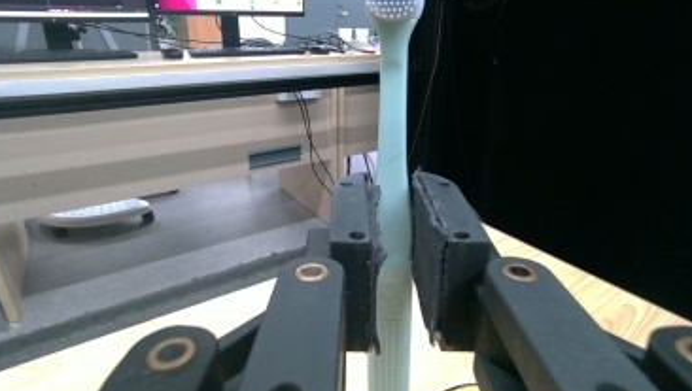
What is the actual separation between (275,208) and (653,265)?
149.3 cm

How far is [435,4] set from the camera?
1.307 meters

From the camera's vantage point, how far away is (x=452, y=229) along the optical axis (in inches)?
3.16

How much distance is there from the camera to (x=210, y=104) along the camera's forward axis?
136.8 cm

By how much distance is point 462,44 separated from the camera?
1420 millimetres

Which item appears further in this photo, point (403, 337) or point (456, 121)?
point (456, 121)

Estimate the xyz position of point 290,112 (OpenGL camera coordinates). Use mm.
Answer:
(-207, 310, -1524)

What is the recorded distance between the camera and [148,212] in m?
1.908

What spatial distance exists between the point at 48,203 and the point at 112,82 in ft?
1.732

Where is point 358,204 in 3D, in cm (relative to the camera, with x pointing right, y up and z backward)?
(0.3, -0.2, -9.1)

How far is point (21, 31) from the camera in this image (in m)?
1.419

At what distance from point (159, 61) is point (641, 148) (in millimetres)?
1422

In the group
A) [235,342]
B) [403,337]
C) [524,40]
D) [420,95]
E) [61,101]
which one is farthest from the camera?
[420,95]

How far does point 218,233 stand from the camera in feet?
5.858

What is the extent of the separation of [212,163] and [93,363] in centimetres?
116.4

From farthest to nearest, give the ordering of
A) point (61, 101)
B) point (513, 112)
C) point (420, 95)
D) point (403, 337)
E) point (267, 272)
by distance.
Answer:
point (267, 272) > point (420, 95) > point (513, 112) > point (61, 101) > point (403, 337)

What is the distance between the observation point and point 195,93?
1045 millimetres

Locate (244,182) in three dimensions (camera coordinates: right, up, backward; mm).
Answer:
(-572, 76, -2329)

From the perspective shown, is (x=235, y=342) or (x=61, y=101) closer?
(x=235, y=342)

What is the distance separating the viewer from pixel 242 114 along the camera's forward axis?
4.714 feet

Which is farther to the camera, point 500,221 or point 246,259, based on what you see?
point 246,259

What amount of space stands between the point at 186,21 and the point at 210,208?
85.0cm

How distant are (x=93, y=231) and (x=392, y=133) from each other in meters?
2.046
